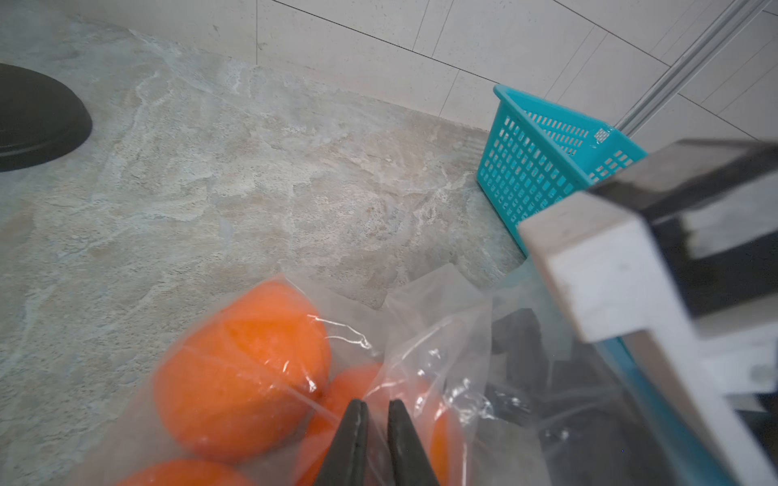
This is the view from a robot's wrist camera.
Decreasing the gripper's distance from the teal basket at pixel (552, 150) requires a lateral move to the right.
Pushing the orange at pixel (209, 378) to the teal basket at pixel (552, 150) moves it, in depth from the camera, farther
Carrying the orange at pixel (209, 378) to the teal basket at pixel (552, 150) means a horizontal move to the right in the frame.
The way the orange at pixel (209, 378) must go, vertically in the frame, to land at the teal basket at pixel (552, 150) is up.
